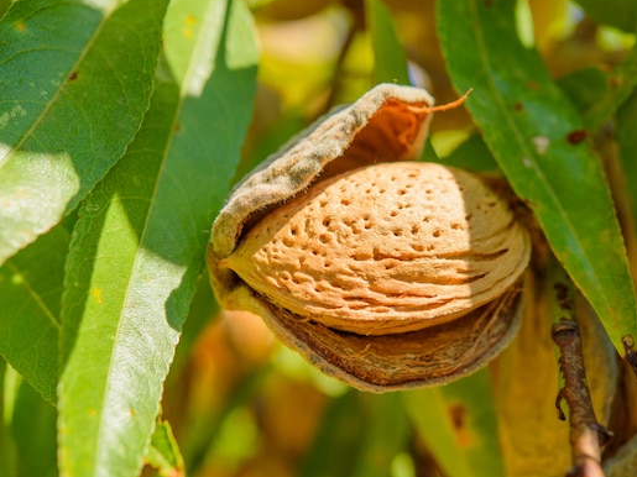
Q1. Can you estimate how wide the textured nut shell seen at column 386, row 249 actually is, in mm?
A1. 18 mm

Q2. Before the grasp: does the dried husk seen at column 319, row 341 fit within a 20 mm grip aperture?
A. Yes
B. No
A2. B

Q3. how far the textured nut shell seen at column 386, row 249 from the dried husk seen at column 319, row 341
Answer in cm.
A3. 1.2 cm

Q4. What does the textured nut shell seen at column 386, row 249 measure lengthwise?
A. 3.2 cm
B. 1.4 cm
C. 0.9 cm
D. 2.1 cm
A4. A

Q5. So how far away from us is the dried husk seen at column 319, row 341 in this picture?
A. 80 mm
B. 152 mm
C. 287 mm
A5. B

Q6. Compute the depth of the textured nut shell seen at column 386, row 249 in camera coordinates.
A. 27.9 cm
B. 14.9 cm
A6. B

